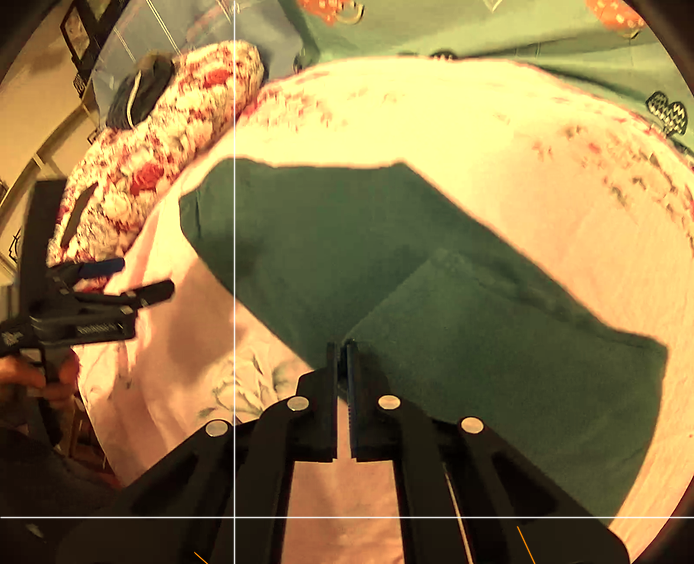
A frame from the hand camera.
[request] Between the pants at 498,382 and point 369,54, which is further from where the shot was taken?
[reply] point 369,54
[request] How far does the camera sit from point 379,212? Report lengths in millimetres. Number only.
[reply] 221
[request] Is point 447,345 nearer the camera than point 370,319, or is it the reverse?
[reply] point 447,345
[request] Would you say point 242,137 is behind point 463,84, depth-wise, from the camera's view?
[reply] yes
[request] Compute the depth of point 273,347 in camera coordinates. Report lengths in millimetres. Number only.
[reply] 189
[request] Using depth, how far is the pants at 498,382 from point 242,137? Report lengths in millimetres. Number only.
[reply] 515
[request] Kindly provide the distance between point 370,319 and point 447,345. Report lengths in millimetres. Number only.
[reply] 52
